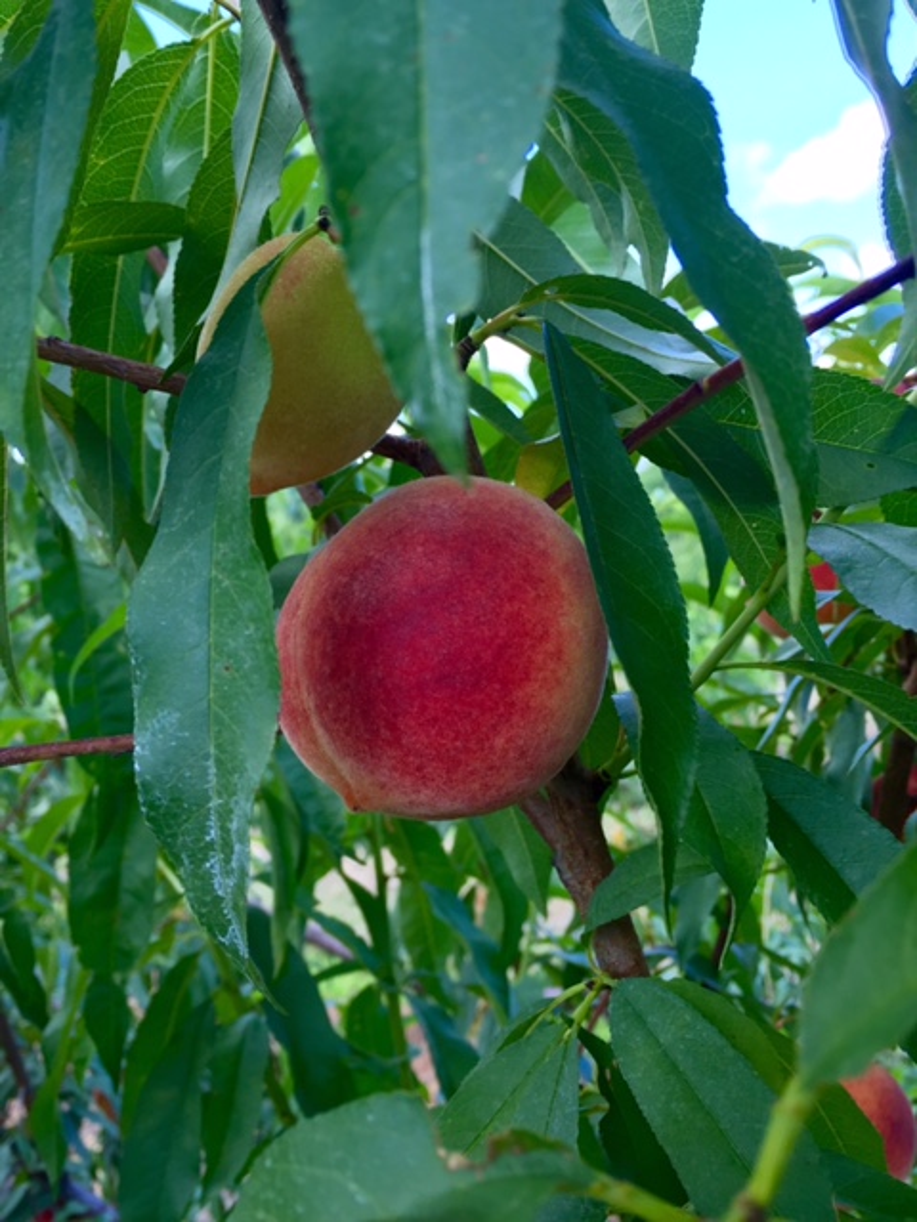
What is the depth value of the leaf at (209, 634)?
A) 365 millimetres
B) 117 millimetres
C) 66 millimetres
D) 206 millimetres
A)
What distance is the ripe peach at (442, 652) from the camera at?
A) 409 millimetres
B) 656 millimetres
A)
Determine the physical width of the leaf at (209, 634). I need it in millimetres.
27 millimetres
